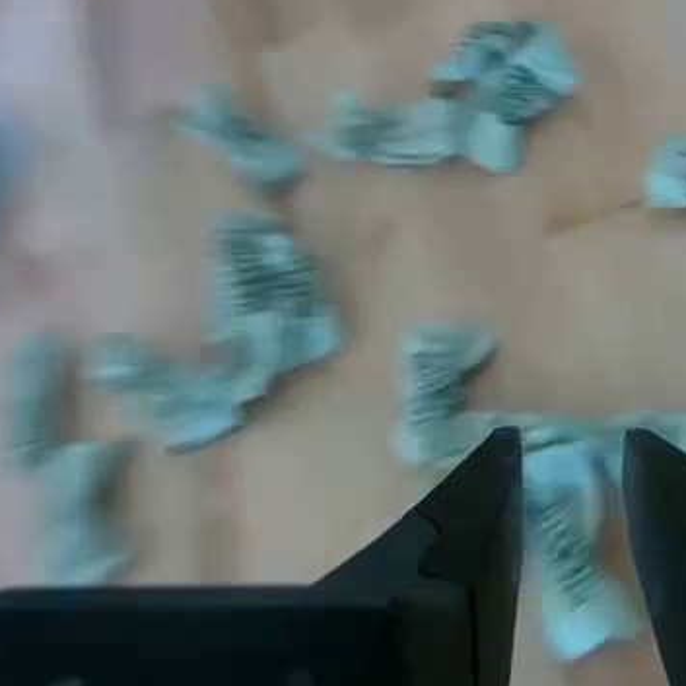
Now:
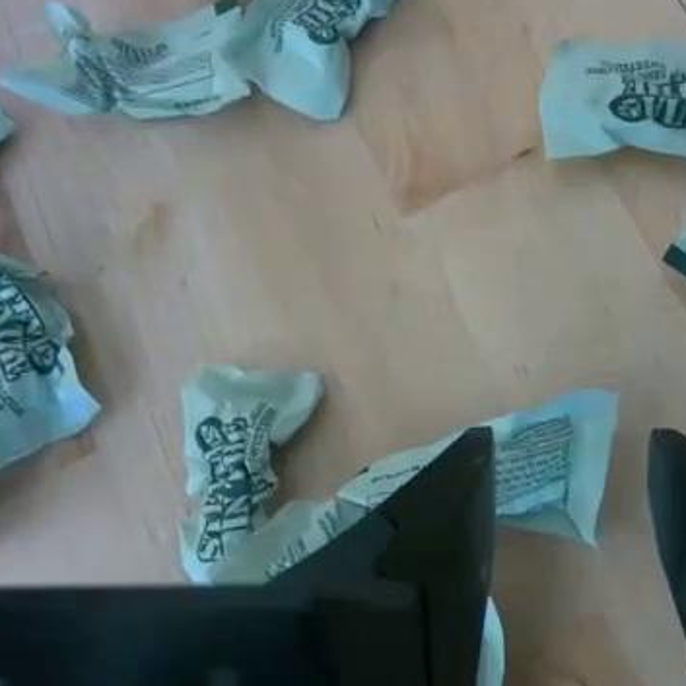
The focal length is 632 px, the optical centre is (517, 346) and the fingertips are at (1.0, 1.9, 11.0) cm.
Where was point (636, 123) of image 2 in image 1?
out of view
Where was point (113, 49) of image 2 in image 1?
[371, 120]
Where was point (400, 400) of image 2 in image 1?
[538, 357]
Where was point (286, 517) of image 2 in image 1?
[466, 418]
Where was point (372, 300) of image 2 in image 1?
[523, 292]
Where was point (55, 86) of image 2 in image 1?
[334, 141]
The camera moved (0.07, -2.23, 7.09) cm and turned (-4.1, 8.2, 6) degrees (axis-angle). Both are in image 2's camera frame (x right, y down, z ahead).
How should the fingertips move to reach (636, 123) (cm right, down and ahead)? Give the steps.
In image 1: out of view, so can't triangulate
Estimated depth ≈ 12.7 cm
Right of the camera = (x - centre x) · depth / focal length = (636 - 517) · 12.7 / 632 = 2.4 cm
Down from the camera = (y - centre y) · depth / focal length = (123 - 346) · 12.7 / 632 = -4.5 cm
Offset = (right, down, depth) - fingertips = (2.4, -4.5, 12.7) - (1.0, 1.9, 11.0) = (1.4, -6.4, 1.7) cm
Between the fingers? no
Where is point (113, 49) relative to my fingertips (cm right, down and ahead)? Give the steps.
In image 1: (371, 120)
Lens distortion: small
With the camera's turn undone = (371, 120) rotated by (4.1, -8.2, -6) degrees = (238, 78)
Shift in x = 238 - 113 = 125 px
Pixels from centre = 238 - 517 = -279 px
Depth = (focal length · move right - pixels from centre · move ahead) / shift = (632 · 0.07 - (-279) · 7.09) / 125 = (44.24 - (-1978.11)) / 125 = 2022.35 / 125 = 16.2 cm
Right of the camera ≈ -10.5 cm
Down from the camera ≈ -7.7 cm
Offset = (right, down, depth) - fingertips = (-10.5, -7.7, 16.2) - (1.0, 1.9, 11.0) = (-11.5, -9.6, 5.2) cm
Between the fingers? no
